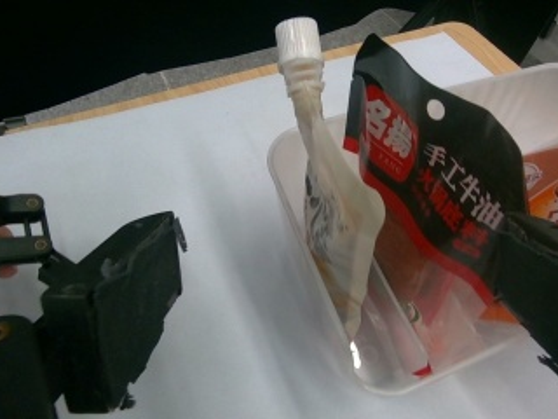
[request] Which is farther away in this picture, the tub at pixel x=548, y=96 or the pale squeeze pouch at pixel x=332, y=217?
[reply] The tub
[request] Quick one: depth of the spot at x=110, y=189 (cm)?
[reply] 31.5 cm
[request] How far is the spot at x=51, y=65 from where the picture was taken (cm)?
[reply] 110.8 cm
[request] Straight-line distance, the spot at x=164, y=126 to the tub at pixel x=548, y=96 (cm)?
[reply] 31.4 cm
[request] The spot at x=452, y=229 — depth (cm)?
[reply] 14.6 cm
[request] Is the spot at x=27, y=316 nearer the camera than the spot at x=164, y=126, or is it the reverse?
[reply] The spot at x=27, y=316
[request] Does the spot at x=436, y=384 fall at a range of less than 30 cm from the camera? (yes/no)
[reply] Yes
